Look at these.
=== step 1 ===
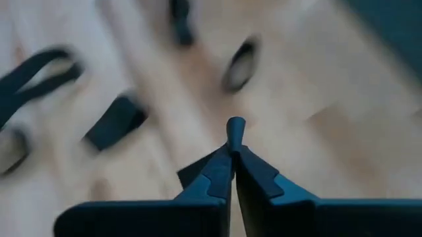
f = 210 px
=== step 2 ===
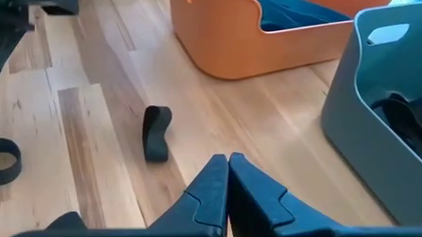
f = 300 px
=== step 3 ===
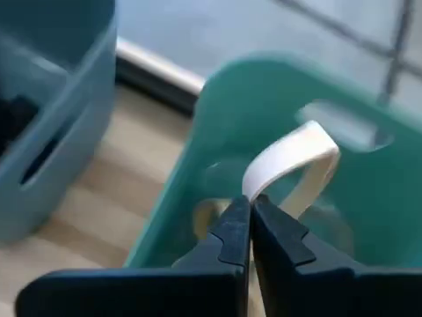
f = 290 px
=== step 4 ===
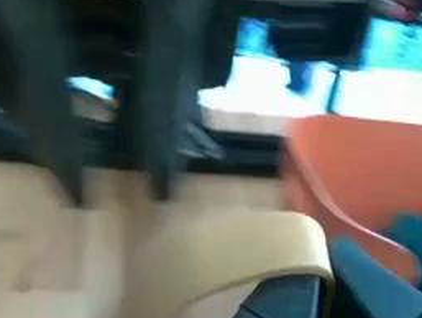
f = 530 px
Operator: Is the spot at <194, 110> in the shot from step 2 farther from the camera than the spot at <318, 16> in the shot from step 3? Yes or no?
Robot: no
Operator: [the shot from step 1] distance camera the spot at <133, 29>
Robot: about 0.238 metres
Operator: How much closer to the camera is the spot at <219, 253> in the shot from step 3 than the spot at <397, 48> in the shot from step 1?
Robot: 0.147 metres
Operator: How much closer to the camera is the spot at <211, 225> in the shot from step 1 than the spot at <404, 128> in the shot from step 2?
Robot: 0.269 metres
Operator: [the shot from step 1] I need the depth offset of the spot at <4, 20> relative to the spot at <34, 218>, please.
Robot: about 0.068 metres
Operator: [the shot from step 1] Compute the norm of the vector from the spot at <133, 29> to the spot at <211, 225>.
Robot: about 0.251 metres
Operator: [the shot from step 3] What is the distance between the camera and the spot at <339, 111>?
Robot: about 0.178 metres
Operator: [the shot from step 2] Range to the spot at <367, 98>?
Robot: about 0.365 metres
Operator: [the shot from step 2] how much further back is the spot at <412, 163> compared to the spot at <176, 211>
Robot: about 0.163 metres
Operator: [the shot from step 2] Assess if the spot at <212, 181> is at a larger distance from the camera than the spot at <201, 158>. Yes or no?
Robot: no
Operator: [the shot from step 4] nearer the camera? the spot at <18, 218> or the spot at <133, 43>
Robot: the spot at <133, 43>
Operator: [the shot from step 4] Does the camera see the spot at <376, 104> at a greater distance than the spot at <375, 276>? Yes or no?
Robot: yes
